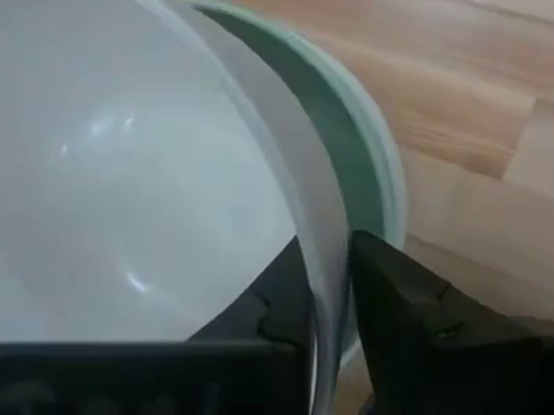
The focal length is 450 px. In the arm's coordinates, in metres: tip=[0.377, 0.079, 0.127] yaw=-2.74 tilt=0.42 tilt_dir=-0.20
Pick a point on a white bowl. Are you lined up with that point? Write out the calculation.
White bowl: at (102, 167)
Where the gripper would land: (398, 175)
Gap right in the image ~ -0.096 m
Gap up in the image ~ 0.012 m
Image right, in the arm's axes = (cos(yaw), sin(yaw)) = (cos(-2.74), sin(-2.74)) = (-0.920, -0.391)
Image up, in the arm's axes = (-sin(yaw), cos(yaw)) = (0.391, -0.920)
Move = gap right * image right + gap up * image up = -0.096 * (-0.920, -0.391) + 0.012 * (0.391, -0.920) = (0.093, 0.026) m
Target = tip + move = (0.377, 0.079) + (0.093, 0.026) = (0.470, 0.105) m
Length of the move = sqrt(0.093**2 + 0.026**2) = 0.097 m
Lined up (within 0.02 m)? 0.097 >= 0.02, so no
